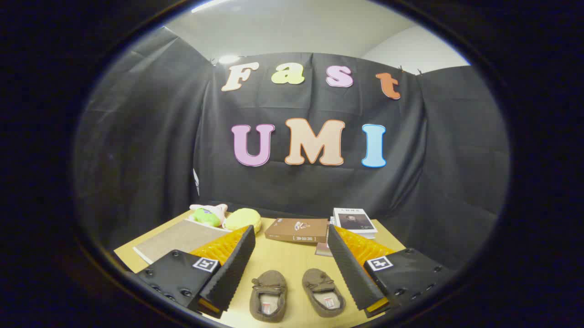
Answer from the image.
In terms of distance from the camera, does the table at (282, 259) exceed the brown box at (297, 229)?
No.

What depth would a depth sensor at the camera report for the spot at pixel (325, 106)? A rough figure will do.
Looks like 86 cm.

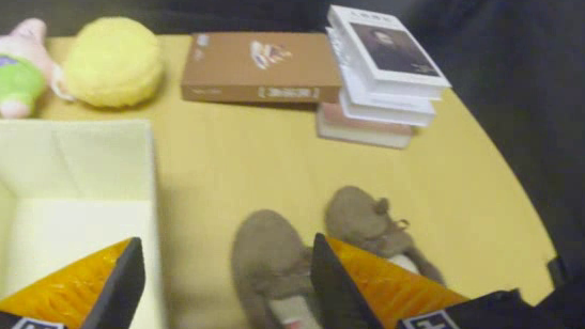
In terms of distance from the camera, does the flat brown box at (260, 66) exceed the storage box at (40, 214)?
Yes.

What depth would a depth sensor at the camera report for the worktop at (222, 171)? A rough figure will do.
Looks like 47 cm.

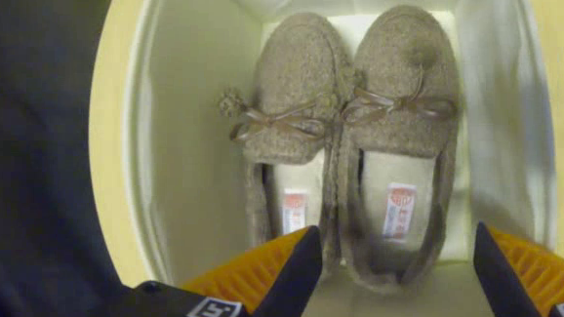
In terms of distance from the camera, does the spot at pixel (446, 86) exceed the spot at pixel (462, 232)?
No.

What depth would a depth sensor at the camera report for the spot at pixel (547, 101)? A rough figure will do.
Looks like 9 cm.

